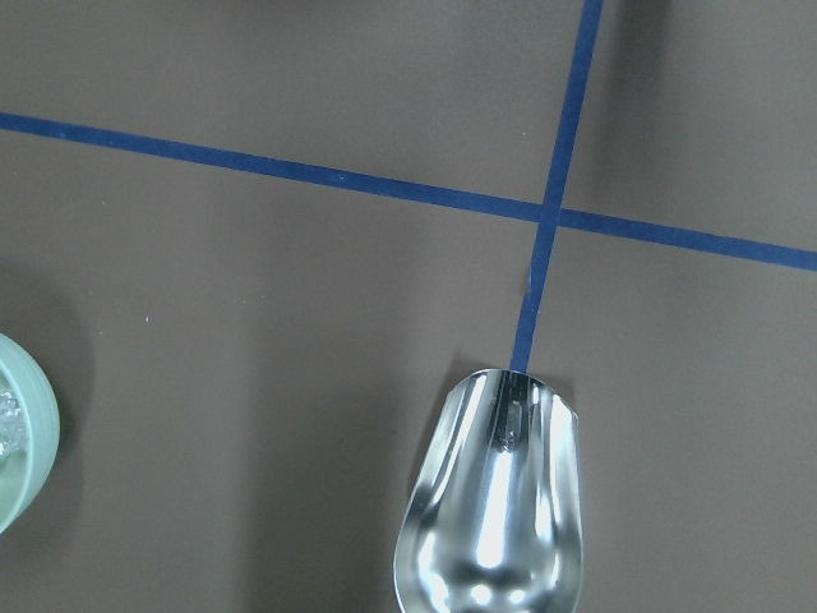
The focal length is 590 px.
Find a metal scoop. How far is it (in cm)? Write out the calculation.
Position in the image: (489, 542)
Edge pixels: (414, 491), (578, 491)
Apparent span = 578 - 414 = 164 px
Real span ≈ 8.9 cm
Distance from the camera = focal length * real span / apparent span = 590 * 8.9 / 164 = 32.0 cm
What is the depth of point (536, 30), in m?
0.32
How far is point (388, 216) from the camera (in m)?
0.33
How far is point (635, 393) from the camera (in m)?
0.33
